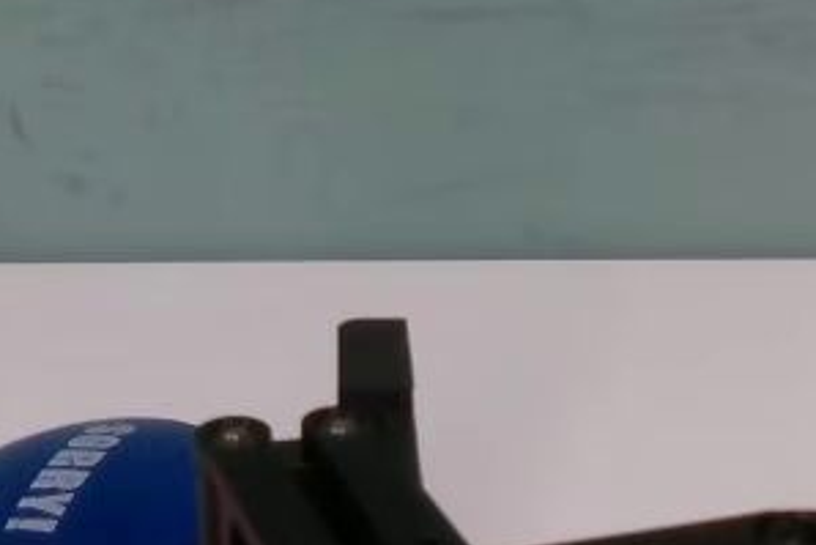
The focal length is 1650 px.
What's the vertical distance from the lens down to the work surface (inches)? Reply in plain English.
The camera is at 7.8 inches.
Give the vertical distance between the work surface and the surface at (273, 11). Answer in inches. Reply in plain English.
Its height is 3.1 inches.
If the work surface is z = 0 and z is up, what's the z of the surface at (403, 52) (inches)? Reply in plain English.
It's 2.5 inches up.
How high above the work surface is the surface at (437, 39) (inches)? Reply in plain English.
It's 2.7 inches up.
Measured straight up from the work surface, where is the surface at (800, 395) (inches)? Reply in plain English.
It's 0.0 inches up.
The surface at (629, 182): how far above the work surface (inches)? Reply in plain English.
It's 0.7 inches up.
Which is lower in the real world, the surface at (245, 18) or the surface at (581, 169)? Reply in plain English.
It's the surface at (581, 169).
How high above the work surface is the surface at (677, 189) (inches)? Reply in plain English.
Its height is 0.6 inches.
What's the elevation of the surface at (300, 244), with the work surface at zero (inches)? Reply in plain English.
It's 0.0 inches up.
